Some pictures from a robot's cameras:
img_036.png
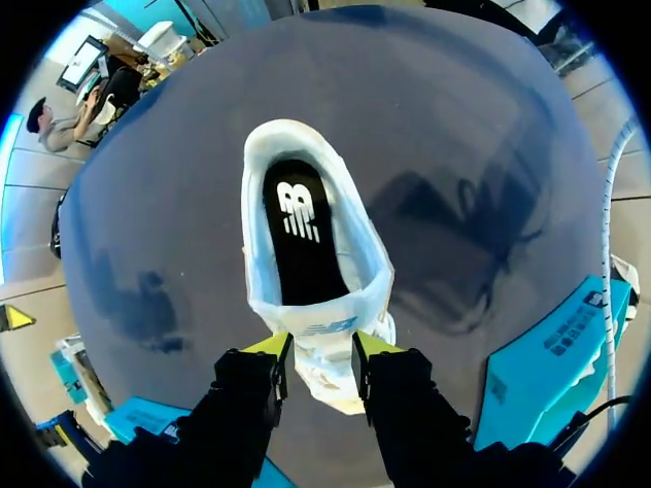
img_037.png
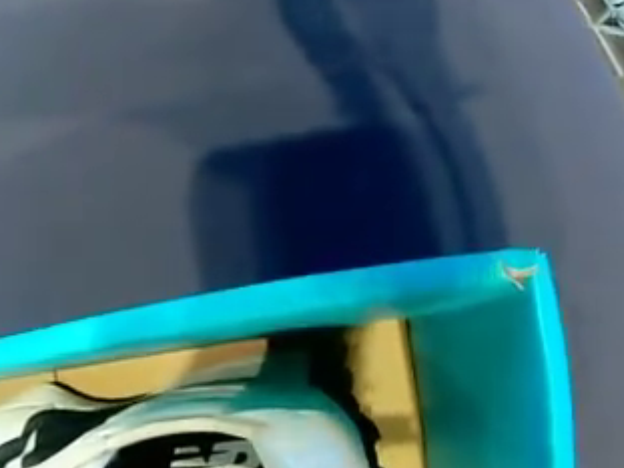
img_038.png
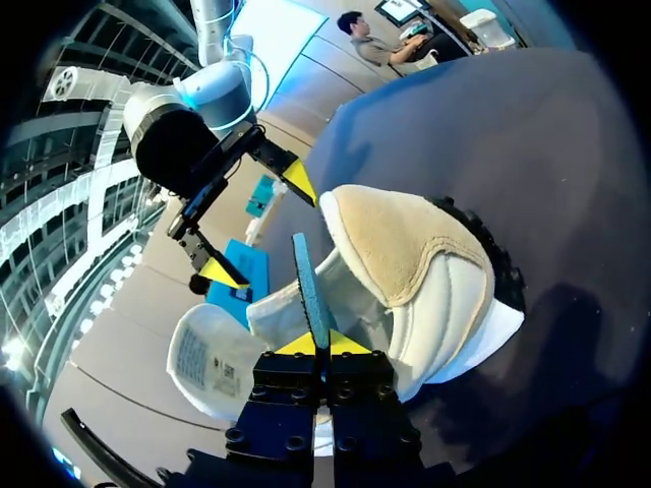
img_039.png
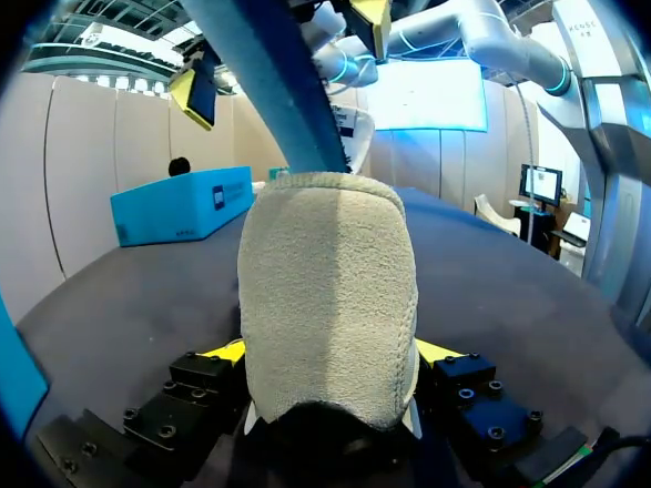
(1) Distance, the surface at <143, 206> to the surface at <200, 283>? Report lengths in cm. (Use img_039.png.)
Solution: 32.7 cm
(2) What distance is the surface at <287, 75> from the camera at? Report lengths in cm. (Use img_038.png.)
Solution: 144.6 cm
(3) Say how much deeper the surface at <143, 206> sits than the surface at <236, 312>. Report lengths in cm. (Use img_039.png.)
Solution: 20.4 cm
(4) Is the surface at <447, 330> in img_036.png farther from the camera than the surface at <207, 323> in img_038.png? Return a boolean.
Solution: true
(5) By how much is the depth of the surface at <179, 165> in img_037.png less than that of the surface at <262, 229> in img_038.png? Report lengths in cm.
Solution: 180.4 cm
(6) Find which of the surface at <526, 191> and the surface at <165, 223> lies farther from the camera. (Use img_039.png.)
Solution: the surface at <526, 191>
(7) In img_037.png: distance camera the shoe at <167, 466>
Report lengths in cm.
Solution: 16.5 cm
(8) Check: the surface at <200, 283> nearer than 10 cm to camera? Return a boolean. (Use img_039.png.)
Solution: false
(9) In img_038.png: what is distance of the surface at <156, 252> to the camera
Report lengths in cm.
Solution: 199.3 cm
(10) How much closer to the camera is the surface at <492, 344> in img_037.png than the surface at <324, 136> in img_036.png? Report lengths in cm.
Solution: 10.8 cm
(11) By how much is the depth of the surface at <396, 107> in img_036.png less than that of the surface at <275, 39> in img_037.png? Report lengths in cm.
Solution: 4.9 cm
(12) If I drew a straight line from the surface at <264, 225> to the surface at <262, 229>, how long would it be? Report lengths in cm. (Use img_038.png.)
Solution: 5.5 cm
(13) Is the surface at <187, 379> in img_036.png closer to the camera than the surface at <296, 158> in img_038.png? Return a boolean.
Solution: false
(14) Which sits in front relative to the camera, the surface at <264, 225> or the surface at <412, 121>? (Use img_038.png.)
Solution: the surface at <412, 121>
